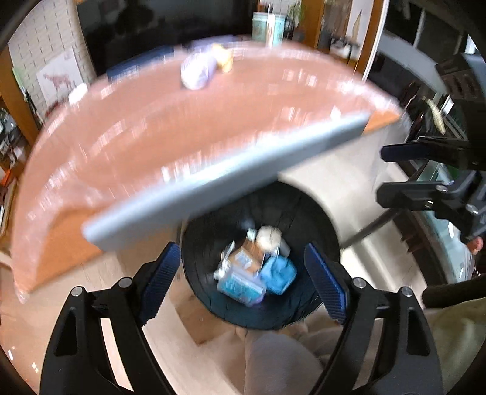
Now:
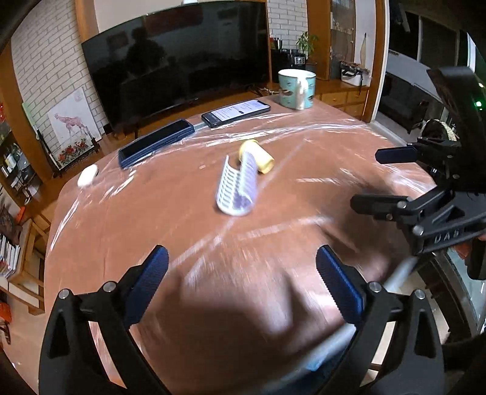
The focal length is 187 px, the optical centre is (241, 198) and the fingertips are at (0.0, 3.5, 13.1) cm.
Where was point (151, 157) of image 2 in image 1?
[136, 72]
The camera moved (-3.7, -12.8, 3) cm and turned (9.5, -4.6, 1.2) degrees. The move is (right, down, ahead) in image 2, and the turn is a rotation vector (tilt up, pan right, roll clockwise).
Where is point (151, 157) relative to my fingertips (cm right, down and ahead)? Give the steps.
Match in image 1: (136, 72)
Lens distortion: too large to triangulate
Depth ≈ 29.8 cm
Right of the camera ≈ -15.9 cm
Down from the camera ≈ -7.2 cm
Offset = (right, down, depth) - fingertips = (-15.9, -7.2, 29.8) - (0.0, 3.5, 13.1) = (-15.9, -10.7, 16.7) cm
Would closing now pinch that exact spot? no
